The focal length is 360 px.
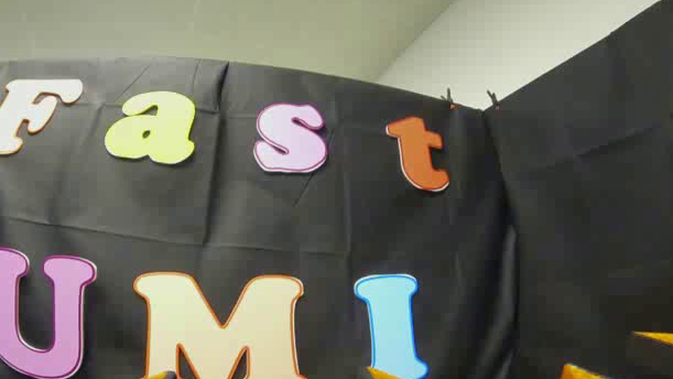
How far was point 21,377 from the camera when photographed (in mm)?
421

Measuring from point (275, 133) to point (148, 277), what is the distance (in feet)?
1.68

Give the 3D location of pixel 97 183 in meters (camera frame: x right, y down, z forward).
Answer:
(-0.511, -0.027, 0.636)

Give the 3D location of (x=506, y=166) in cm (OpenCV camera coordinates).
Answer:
(50.7, -8.5, 96.4)

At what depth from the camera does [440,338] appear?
0.70 meters

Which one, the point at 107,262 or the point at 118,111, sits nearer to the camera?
the point at 107,262

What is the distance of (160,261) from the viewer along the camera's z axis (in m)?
0.62

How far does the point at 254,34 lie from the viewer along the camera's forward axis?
7.575ft

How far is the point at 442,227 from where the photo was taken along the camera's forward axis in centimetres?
84.3

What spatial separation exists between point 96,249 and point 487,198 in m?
0.98

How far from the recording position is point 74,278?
1.673 ft

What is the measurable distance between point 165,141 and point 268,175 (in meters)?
0.27

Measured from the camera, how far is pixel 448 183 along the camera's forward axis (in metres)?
0.91

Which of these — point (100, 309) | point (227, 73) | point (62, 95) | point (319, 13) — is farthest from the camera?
point (319, 13)

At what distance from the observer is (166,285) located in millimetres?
600

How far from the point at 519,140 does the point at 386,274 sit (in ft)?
2.03

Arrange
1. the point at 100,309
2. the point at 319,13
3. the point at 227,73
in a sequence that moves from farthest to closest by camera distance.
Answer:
the point at 319,13, the point at 227,73, the point at 100,309

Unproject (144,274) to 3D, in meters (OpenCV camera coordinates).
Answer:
(-0.369, 0.185, 0.591)

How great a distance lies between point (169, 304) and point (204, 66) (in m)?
0.78

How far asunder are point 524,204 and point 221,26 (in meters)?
2.29

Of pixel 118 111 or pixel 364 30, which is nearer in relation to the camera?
pixel 118 111

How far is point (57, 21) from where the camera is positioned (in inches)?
66.33

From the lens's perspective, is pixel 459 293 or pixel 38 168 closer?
pixel 38 168
